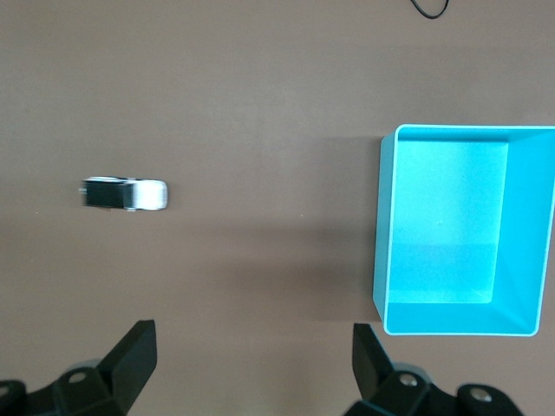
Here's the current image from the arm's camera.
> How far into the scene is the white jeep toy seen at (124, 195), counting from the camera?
about 51.7 centimetres
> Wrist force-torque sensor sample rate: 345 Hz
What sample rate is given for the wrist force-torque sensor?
345 Hz
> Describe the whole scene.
The camera looks down on a smooth brownish-grey surface with a small white and black toy vehicle on the left and an empty turquoise bin on the right. Two black gripper fingers reach in from the bottom corners. A bit of dark cable curves in at the top edge.
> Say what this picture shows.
A small white and black toy vehicle and an open turquoise bin sit on a plain brownish-grey surface, with black gripper fingers at the bottom.
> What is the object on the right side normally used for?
It is normally used for holding or storing things.
